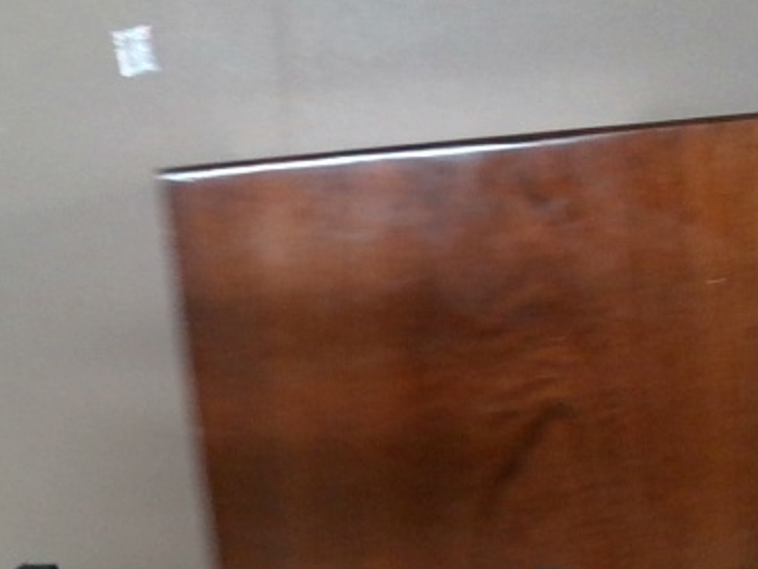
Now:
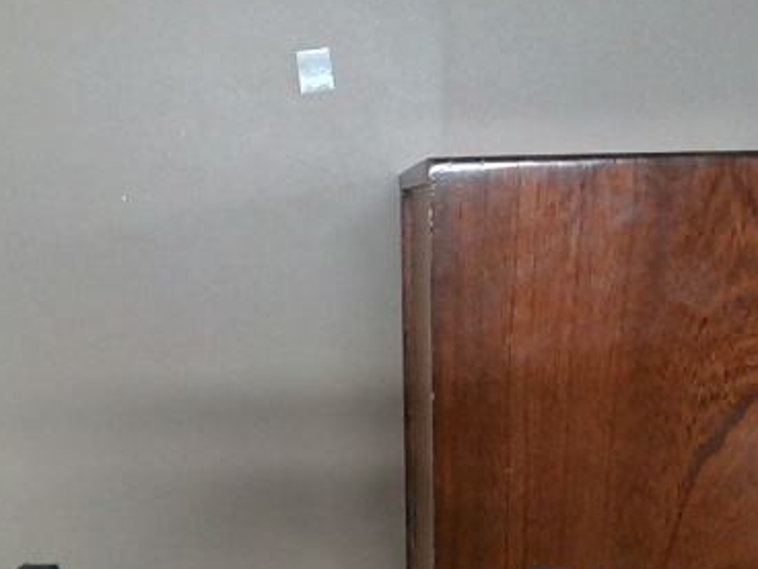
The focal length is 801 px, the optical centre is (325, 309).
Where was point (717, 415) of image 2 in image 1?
[514, 434]
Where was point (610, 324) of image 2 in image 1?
[382, 342]
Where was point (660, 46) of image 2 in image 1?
out of view
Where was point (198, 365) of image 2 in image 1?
[48, 373]
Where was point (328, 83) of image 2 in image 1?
[150, 64]
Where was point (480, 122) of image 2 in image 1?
[320, 95]
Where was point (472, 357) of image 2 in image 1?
[232, 386]
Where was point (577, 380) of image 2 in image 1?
[351, 405]
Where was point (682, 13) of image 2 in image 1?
out of view
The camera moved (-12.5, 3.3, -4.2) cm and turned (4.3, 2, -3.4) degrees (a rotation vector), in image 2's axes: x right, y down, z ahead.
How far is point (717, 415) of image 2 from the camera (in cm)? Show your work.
Match in image 1: (514, 434)
Lens distortion: small
Corrected for the turn = (514, 434) rotated by (-4.3, -2, 3.4) degrees = (478, 506)
Disparity in x = 478 - 717 = -239 px
Pixels from centre = 478 - 325 = 153 px
Depth = (focal length * move right - pixels from centre * move ahead) / disparity = (801 * (-12.5) - 153 * (-4.2)) / (-239) = (-10012.5 - (-642.6)) / (-239) = -9369.9 / (-239) = 39.2 cm
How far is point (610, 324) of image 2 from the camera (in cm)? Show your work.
Match in image 1: (382, 342)
Lens distortion: small
Corrected for the turn = (382, 342) rotated by (-4.3, -2, 3.4) degrees = (350, 405)
Disparity in x = 350 - 610 = -260 px
Pixels from centre = 350 - 325 = 25 px
Depth = (focal length * move right - pixels from centre * move ahead) / disparity = (801 * (-12.5) - 25 * (-4.2)) / (-260) = (-10012.5 - (-105)) / (-260) = -9907.5 / (-260) = 38.1 cm
